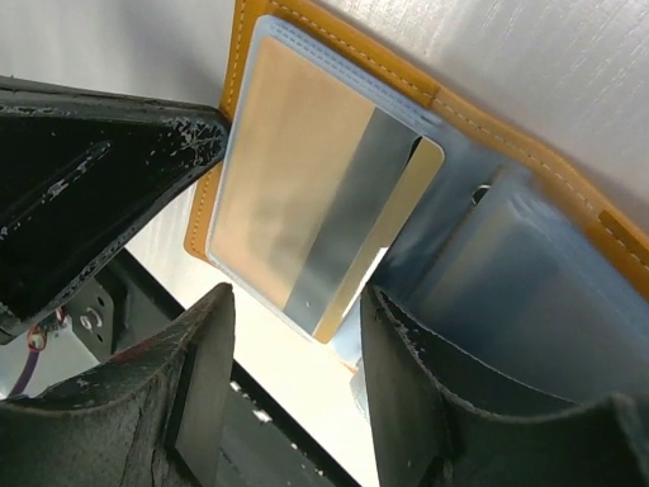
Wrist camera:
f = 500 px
Question: Tell me the distance between the camera and the spot at x=290, y=214. Measure in centimeters.
Answer: 14.6 cm, roughly.

Question: Which of these is closer to the viewer: the spot at x=251, y=245 or the spot at x=237, y=325?
Answer: The spot at x=251, y=245 is closer.

Question: Looking at this photo, what's the depth of the spot at x=140, y=37 in centimeters?
Answer: About 16.3 cm from the camera.

Question: Work out how much farther the spot at x=76, y=211 lies from the camera than the spot at x=449, y=3 does. Measure in centimeters.
Answer: 3.7 cm farther.

Question: Find the distance between the spot at x=50, y=69 and the camera. Measure in centimeters.
Answer: Its depth is about 20.9 cm.

Question: I want to know how far the spot at x=237, y=325 is from the spot at x=290, y=214. Measure in centimeters.
Answer: Straight line: 8.5 cm.

Question: Measure the spot at x=140, y=37 to the spot at x=449, y=3, straight line. Measure in centimeters.
Answer: approx 11.0 cm

